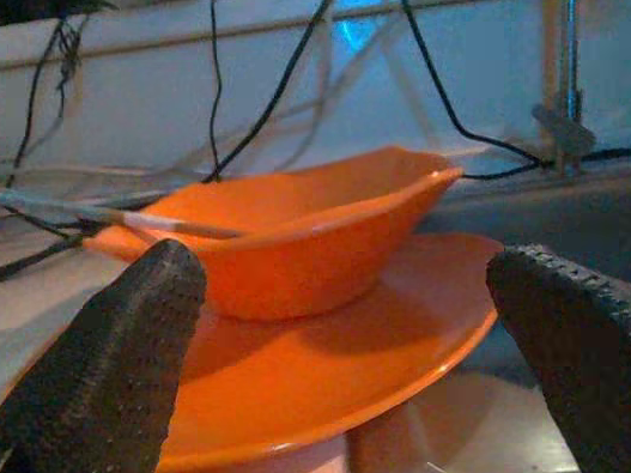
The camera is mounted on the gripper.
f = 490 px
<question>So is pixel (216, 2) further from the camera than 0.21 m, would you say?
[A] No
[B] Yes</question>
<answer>[B]</answer>
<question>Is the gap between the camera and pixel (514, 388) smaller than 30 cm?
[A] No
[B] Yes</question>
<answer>[B]</answer>
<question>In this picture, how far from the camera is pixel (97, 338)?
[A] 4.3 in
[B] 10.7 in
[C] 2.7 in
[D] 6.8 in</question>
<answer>[C]</answer>
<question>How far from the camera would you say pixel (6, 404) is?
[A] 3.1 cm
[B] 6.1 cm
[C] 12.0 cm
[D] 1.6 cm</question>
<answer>[B]</answer>
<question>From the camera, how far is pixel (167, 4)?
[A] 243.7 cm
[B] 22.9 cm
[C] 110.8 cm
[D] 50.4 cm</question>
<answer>[D]</answer>
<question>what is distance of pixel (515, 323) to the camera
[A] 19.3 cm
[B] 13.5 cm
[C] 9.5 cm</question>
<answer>[C]</answer>
